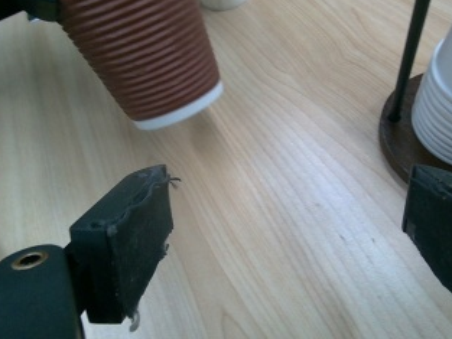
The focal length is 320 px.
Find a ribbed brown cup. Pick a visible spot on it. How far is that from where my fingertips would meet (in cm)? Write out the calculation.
Where the fingertips would meet: pixel (286, 183), depth: about 11.2 cm
Ribbed brown cup: pixel (137, 35), depth: about 14.7 cm
Forward = object depth - fingertip depth = 14.7 - 11.2 = 3.5 cm
Right of the fingertips: about -6.7 cm
Down from the fingertips: about -6.8 cm
Total distance = sqrt(forward^2 + right^2 + down^2) = sqrt(3.5^2 + (-6.7)^2 + (-6.8)^2) = 10.2 cm
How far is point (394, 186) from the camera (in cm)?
19.7
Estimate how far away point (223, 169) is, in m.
0.224
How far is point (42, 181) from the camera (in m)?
0.245
